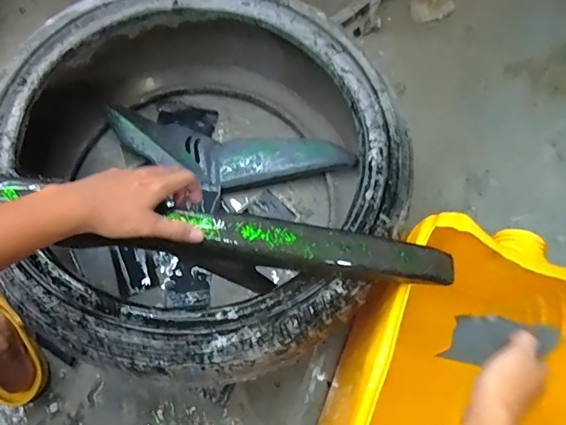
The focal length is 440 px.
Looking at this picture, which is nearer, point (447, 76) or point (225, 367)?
point (225, 367)

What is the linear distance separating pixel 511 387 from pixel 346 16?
2.601 feet

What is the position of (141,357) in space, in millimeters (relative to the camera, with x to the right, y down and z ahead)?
(-153, 157, 467)

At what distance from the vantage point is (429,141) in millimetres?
902

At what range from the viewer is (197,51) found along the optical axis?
84.6cm

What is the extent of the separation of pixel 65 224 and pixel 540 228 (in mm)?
811

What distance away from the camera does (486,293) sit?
694 millimetres

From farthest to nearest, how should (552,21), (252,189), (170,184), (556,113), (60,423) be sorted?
(552,21), (556,113), (252,189), (60,423), (170,184)

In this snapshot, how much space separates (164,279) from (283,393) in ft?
0.850

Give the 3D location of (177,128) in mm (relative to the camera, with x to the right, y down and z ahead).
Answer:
(-197, -156, 808)

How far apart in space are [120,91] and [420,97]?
1.970 feet

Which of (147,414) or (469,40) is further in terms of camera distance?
(469,40)

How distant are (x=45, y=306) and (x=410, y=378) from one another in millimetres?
559

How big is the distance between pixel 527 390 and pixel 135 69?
2.489 feet

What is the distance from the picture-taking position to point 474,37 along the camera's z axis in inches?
39.96

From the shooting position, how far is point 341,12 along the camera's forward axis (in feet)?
3.136

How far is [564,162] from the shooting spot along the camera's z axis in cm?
90.5

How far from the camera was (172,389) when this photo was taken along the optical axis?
0.659m

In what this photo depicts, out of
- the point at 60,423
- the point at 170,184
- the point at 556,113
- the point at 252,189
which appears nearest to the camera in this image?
the point at 170,184

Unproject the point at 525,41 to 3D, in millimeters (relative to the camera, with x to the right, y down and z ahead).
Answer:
(513, -366, 1016)

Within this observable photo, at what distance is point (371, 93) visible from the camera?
63.4cm

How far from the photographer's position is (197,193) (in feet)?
1.621

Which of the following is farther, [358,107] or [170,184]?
[358,107]
